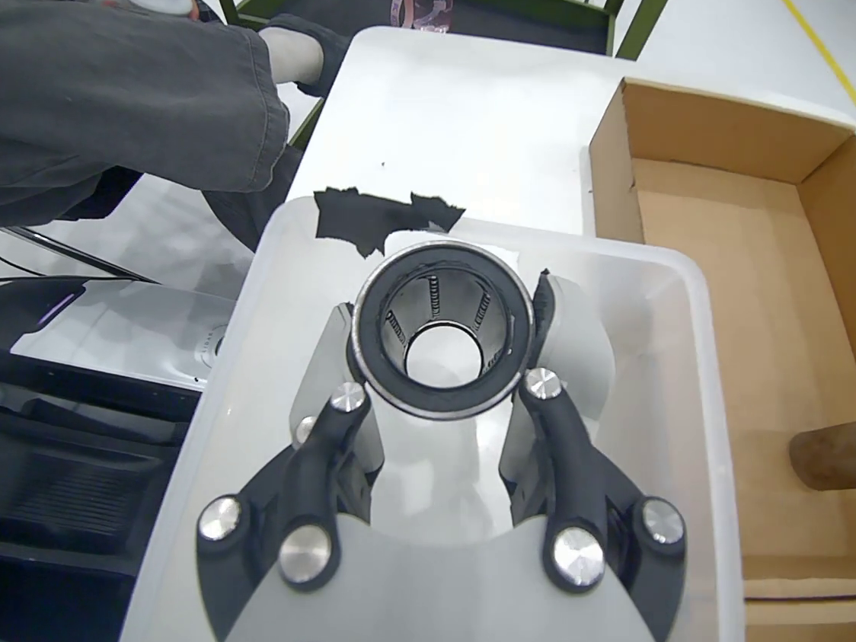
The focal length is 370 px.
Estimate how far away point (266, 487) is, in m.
0.08
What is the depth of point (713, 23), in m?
1.72
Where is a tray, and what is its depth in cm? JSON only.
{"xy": [697, 373], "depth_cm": 14.4}
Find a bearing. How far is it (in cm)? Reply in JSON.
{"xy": [375, 345], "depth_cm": 10.5}
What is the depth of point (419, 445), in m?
0.22
